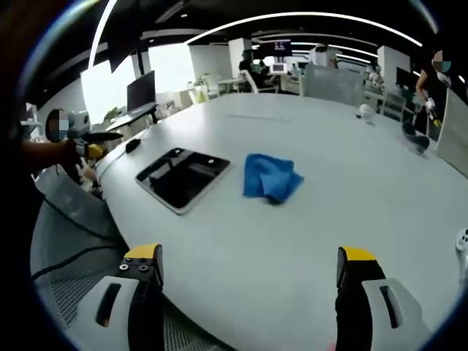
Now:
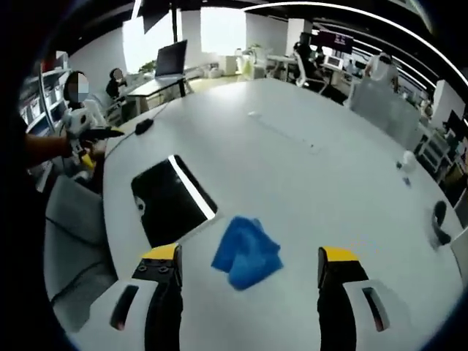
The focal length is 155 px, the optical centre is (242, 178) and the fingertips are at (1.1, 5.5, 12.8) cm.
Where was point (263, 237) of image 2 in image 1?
[277, 161]
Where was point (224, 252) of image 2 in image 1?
[250, 179]
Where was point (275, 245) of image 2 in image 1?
[289, 162]
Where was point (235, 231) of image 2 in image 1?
[252, 162]
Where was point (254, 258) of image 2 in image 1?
[277, 174]
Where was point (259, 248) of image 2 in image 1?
[278, 168]
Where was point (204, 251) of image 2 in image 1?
[230, 190]
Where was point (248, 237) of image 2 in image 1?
[265, 163]
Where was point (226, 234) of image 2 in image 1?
[246, 166]
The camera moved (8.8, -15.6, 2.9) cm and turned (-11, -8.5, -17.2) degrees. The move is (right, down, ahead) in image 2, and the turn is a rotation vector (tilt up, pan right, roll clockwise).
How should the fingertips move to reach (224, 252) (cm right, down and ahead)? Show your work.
Match in image 1: (250, 179)
Lens distortion: small
Corrected for the turn = (250, 179) rotated by (11, 8.5, 17.2) degrees = (277, 155)
Parallax in y = 155 − 252 = -97 px
Pixels from centre = 155 − 178 = -23 px
Depth = (focal length × move down − pixels from centre × move ahead) / parallax = (155 × (-15.6) − (-23) × 2.9) / (-97) = (-2418 − (-66.7)) / (-97) = -2351.3 / (-97) = 24.2 cm
Right of the camera ≈ -3.2 cm
Down from the camera ≈ 12.6 cm
From the fingertips = (right, down, depth) − fingertips = (-3.2, 12.6, 24.2) − (1.1, 5.5, 12.8) = (-4.3, 7.1, 11.4) cm
Between the fingers? no
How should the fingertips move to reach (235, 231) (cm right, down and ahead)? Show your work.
Match in image 1: (252, 162)
Lens distortion: small
Corrected for the turn = (252, 162) rotated by (11, 8.5, 17.2) degrees = (285, 138)
Parallax in y = 138 − 231 = -93 px
Pixels from centre = 138 − 178 = -40 px
Depth = (focal length × move down − pixels from centre × move ahead) / parallax = (155 × (-15.6) − (-40) × 2.9) / (-93) = (-2418 − (-116)) / (-93) = -2302 / (-93) = 24.8 cm
Right of the camera ≈ -1.3 cm
Down from the camera ≈ 8.8 cm
From the fingertips = (right, down, depth) − fingertips = (-1.3, 8.8, 24.8) − (1.1, 5.5, 12.8) = (-2.4, 3.3, 12.0) cm
Between the fingers? no
